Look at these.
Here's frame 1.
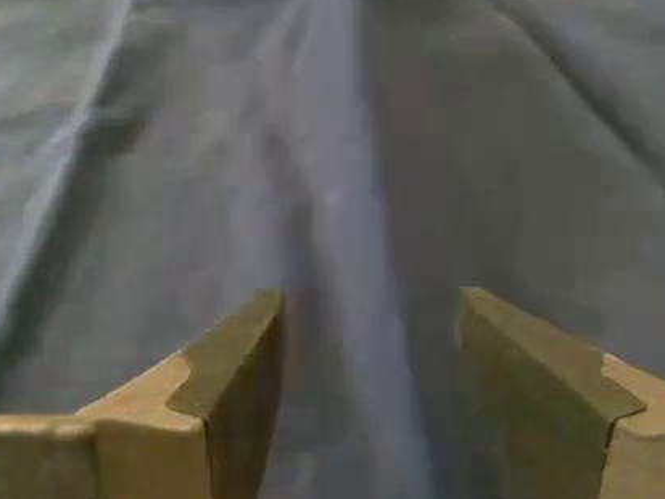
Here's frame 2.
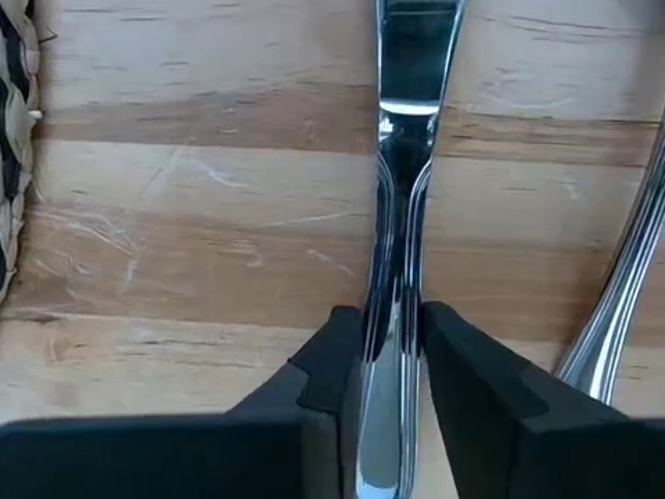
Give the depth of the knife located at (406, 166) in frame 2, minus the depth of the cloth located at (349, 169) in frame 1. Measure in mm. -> -73
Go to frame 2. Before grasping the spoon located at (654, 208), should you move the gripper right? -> yes
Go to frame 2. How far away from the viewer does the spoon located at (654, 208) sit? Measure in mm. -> 98
